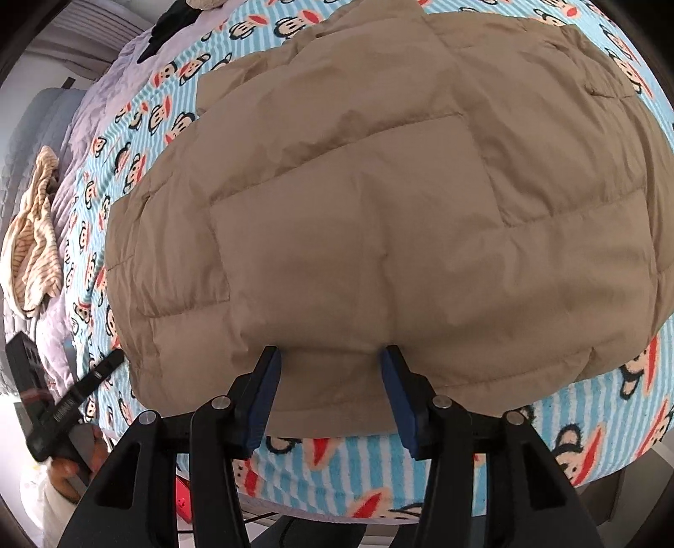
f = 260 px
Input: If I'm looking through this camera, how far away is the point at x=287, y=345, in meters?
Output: ~0.143 meters
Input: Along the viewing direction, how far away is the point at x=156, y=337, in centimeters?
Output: ~20.4 centimeters
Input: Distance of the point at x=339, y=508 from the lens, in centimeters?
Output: ~14.8 centimeters
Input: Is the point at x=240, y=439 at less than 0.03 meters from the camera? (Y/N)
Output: N
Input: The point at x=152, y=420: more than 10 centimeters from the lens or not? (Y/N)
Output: N
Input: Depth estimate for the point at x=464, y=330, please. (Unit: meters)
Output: ~0.111 meters
